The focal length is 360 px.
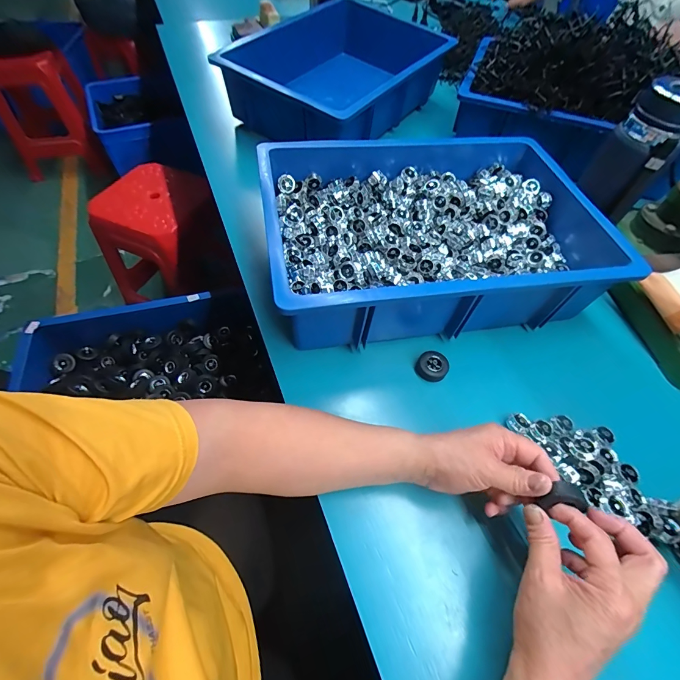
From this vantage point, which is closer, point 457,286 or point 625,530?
point 625,530

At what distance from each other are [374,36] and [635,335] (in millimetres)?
1147

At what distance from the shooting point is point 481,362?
507mm

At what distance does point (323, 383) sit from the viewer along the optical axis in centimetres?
49.5

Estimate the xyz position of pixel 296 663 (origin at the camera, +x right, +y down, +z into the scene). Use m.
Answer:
(-0.055, 0.410, 0.451)

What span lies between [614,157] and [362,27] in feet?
3.088

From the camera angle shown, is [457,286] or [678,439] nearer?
[457,286]

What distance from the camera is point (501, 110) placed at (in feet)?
2.286

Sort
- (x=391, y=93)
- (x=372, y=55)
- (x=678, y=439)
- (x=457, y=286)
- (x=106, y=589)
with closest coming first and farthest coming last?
(x=106, y=589) → (x=457, y=286) → (x=678, y=439) → (x=391, y=93) → (x=372, y=55)

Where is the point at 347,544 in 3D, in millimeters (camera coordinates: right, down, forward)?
(7, 195, 340)

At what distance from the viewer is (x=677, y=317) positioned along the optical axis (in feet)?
1.529

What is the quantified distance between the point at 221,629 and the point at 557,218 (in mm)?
708

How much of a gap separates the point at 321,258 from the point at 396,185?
0.662 feet

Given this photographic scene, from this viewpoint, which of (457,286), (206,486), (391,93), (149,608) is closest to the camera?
(149,608)

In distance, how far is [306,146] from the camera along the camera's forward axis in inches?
21.83

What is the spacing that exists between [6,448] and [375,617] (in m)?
0.308

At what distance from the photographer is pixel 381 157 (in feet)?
1.938

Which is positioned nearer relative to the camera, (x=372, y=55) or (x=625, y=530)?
(x=625, y=530)

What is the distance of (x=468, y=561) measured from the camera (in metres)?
0.337

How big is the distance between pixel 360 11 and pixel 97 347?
113.8cm

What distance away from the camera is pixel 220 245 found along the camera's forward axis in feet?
4.147

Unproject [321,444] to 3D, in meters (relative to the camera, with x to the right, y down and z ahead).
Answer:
(-0.016, 0.096, 0.326)

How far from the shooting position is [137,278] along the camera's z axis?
148.4cm
